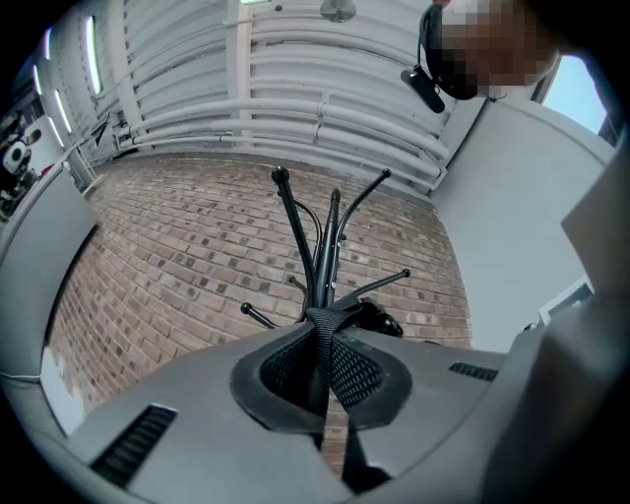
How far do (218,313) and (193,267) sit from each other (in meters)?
0.245

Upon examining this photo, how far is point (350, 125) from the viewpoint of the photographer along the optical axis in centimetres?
107.3

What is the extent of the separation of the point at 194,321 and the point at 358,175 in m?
1.418

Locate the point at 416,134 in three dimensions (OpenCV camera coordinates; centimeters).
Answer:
(70.1, -79.3, 73.9)

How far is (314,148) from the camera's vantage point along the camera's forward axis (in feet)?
3.271

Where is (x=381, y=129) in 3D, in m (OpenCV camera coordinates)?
(0.448, -0.807, 0.778)

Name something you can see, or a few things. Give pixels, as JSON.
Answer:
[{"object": "rack", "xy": [320, 257]}]

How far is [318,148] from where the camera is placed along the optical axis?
0.997m

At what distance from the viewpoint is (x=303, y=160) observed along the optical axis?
1.143 m

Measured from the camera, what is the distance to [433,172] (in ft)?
2.929

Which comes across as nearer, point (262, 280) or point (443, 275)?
point (262, 280)

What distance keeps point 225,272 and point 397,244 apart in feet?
2.878

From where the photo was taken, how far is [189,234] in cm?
62.0

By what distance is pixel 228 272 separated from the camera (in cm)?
56.0

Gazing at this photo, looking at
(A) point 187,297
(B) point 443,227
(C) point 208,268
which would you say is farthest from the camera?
(B) point 443,227

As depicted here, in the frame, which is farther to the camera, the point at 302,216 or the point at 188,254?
the point at 302,216

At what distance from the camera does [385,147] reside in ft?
2.877

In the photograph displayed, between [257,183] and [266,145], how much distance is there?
0.523 m
